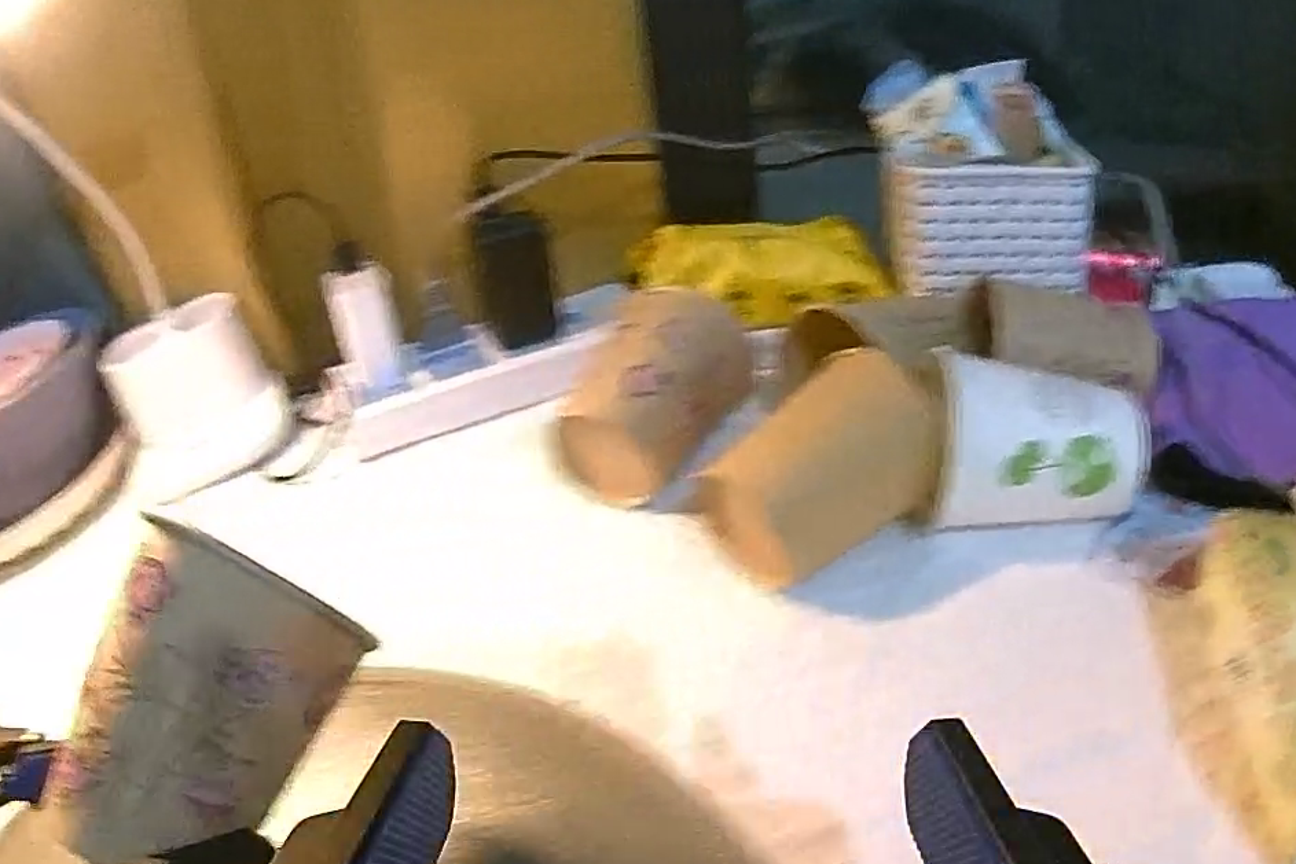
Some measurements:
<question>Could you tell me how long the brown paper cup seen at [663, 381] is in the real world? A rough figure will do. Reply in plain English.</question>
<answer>close to 4 inches</answer>
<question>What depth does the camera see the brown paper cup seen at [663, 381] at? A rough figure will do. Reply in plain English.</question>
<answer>14 inches.</answer>
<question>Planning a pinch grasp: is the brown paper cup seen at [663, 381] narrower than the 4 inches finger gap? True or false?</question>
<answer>true</answer>
